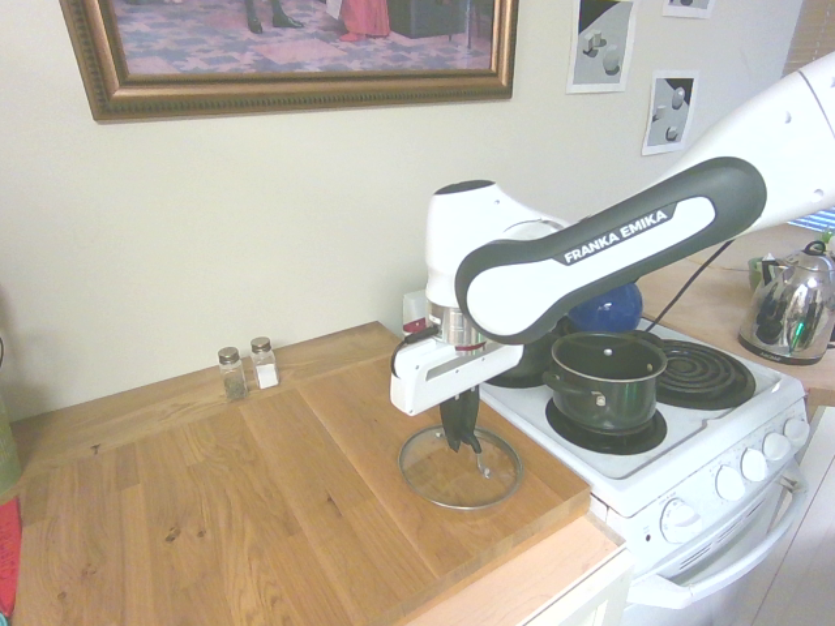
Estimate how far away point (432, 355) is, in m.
0.597
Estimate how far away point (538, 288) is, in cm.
44.6
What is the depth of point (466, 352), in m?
0.618
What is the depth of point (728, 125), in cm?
40.8
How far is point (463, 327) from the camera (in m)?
0.592
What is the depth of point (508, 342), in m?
0.482
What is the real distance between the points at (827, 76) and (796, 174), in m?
0.070
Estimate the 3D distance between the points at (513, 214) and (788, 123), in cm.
23.9
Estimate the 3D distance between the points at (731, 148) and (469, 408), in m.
0.417
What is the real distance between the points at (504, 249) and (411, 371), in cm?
19.3
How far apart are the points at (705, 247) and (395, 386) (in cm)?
34.7
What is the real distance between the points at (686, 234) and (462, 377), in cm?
31.8
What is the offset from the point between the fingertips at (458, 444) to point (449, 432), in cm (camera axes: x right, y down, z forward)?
-1.3, -2.0, -1.7
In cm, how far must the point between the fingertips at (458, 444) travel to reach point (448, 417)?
5.5
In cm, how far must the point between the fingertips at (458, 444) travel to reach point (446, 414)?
6.1
